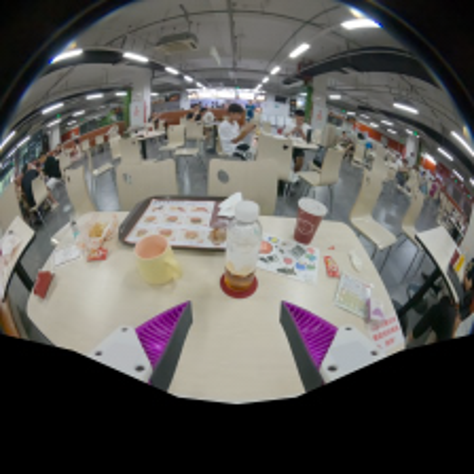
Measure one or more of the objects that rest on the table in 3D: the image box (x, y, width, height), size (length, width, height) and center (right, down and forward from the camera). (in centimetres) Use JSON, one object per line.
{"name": "yellow mug", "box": [135, 235, 47, 51], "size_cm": [9.7, 9.4, 8.9], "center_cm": [-18.8, 5.9, 41.0]}

